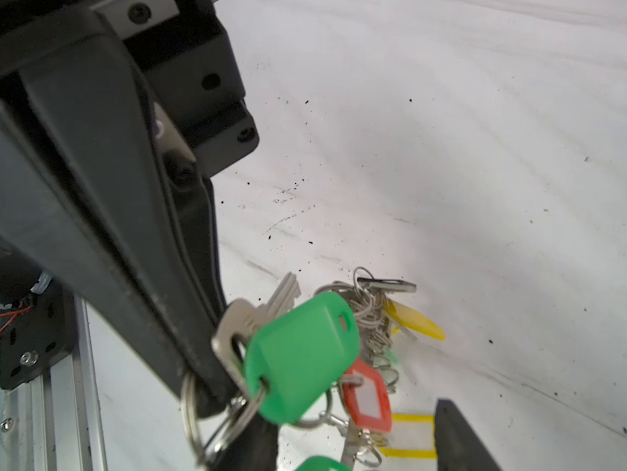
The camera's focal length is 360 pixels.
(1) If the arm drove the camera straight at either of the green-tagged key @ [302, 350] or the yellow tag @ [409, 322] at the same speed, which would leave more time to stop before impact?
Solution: the yellow tag
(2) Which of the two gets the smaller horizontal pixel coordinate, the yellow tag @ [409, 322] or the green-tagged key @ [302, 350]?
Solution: the green-tagged key
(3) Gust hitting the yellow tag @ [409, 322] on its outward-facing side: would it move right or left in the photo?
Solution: left
